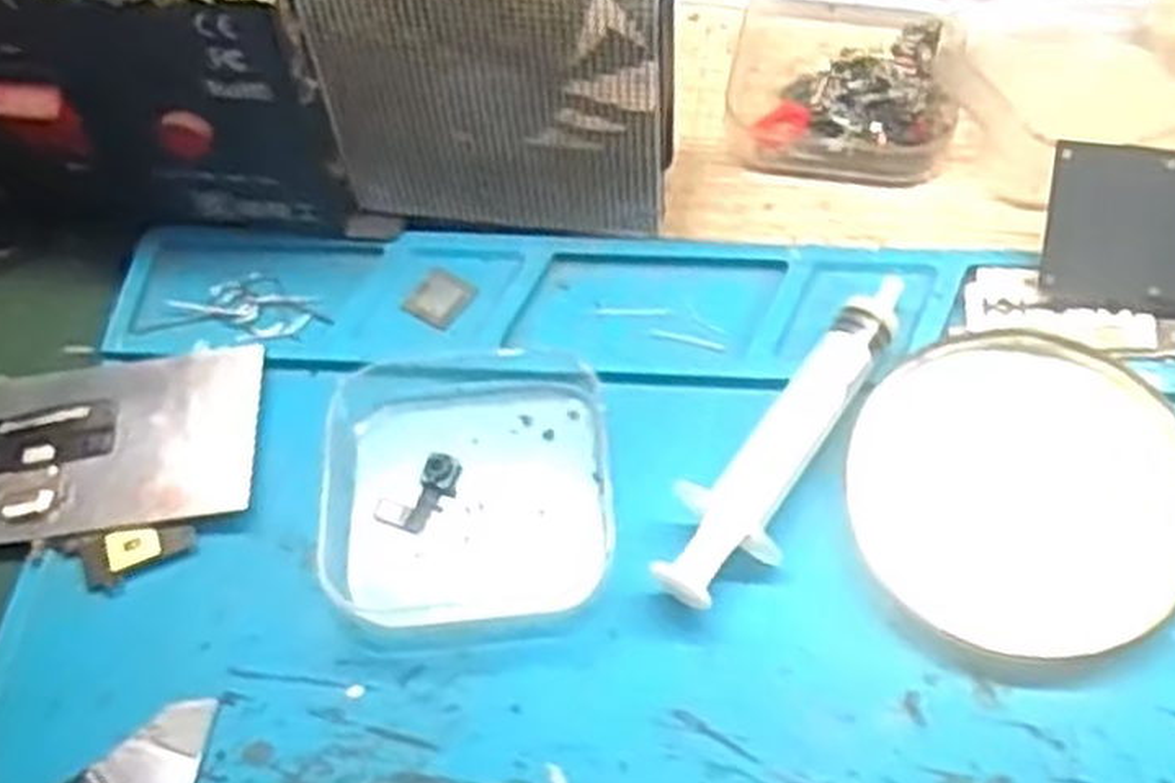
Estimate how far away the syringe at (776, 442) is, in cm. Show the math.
Endpoints: (856, 296), (698, 610)
Physical size: about 7.9 cm
Size in pixels = sqrt((856 - 698)^2 + (610 - 296)^2) = 352 px
Focal length: about 1250 px
Depth = focal length * physical size / size in pixels = 1250 * 7.9 / 352 = 28.1 cm
